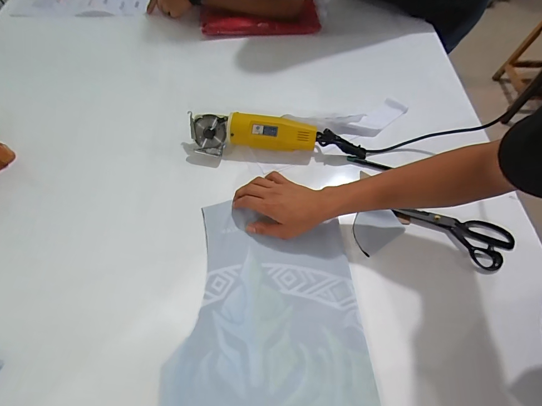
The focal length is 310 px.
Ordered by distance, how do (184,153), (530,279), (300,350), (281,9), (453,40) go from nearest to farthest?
(300,350)
(530,279)
(184,153)
(281,9)
(453,40)

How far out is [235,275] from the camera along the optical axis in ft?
1.63

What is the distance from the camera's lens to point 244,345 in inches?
17.56

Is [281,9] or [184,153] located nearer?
[184,153]

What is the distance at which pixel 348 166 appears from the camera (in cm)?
61.2

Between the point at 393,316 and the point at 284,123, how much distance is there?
0.38m

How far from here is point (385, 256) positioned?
0.51 meters

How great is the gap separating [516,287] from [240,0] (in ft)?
2.86

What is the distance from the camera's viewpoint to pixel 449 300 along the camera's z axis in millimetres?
477

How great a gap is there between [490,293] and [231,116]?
528 millimetres

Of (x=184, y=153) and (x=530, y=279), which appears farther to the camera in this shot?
(x=184, y=153)

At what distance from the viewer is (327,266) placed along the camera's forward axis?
1.645 ft

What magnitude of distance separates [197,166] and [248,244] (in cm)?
19.6

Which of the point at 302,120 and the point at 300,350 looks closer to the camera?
the point at 300,350

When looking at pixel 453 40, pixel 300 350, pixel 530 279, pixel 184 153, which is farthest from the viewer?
pixel 453 40

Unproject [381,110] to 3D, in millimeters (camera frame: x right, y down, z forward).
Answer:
(241, -202, 680)

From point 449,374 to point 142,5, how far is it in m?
1.16

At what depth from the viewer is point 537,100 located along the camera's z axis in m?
1.77

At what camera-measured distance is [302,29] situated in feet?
2.75

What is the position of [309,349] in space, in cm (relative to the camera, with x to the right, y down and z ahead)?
(5.4, 20.7, 44.1)

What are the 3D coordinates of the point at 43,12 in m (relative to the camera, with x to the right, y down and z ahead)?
(-0.648, -0.543, 0.887)

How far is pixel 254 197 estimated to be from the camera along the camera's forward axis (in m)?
0.51

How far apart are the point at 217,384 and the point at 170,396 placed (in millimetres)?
60
